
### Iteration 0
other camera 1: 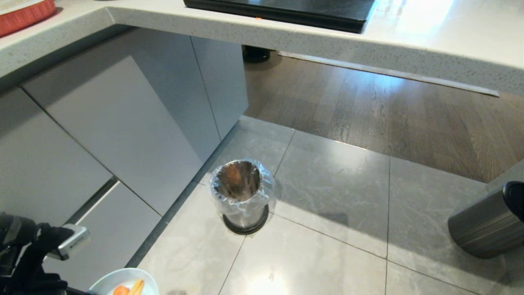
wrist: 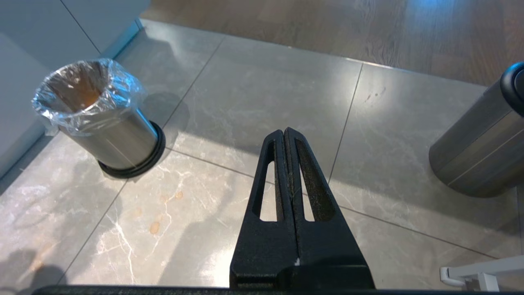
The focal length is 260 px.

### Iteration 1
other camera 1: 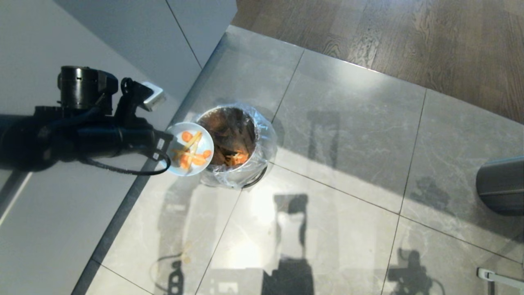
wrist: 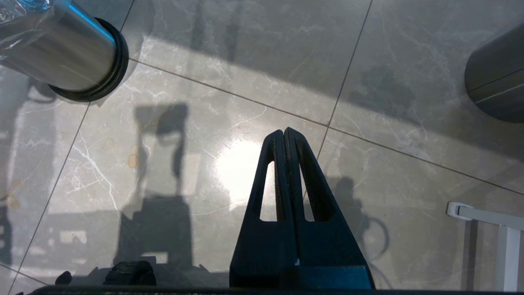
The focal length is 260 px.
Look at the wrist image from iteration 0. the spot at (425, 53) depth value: 101 centimetres.
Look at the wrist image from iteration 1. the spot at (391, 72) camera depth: 63 centimetres.
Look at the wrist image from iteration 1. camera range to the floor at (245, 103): 64 centimetres.
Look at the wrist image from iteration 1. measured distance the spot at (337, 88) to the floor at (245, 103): 23 centimetres.
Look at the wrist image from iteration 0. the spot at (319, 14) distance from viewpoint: 116 centimetres.
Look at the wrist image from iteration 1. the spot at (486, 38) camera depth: 62 centimetres.
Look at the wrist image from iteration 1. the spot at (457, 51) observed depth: 62 centimetres.
